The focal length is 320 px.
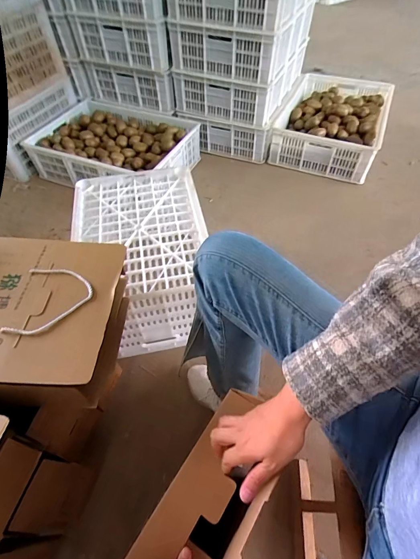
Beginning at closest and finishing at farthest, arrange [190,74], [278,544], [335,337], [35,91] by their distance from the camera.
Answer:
[335,337]
[278,544]
[190,74]
[35,91]

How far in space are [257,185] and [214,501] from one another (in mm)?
1139

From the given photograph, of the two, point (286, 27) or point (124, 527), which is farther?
point (286, 27)

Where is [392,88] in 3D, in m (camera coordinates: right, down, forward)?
(0.771, -0.808, 1.334)

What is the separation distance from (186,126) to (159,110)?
0.15 m

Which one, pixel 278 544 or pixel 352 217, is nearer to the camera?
pixel 278 544

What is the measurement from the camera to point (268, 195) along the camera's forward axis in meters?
1.29

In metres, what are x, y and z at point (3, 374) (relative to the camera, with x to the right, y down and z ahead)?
(-0.296, 0.137, 0.453)

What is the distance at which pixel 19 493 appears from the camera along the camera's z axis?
462 mm

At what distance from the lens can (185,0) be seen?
1.01 metres

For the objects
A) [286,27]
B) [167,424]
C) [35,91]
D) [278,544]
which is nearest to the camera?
[278,544]

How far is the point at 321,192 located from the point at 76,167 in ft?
3.21

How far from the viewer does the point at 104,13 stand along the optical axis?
1.14m

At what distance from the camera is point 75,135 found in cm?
136.3

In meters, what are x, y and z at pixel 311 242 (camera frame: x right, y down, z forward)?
(0.376, -0.139, 1.167)

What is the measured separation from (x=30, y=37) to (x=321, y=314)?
1.50 m

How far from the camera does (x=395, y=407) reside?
0.41m

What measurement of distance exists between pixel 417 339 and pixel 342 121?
4.047 ft

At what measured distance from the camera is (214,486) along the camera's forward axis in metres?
0.47

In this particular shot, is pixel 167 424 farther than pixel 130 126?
No

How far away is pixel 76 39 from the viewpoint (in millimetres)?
1263

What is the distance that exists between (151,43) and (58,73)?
1.537ft

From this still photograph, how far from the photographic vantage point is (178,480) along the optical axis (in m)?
0.47
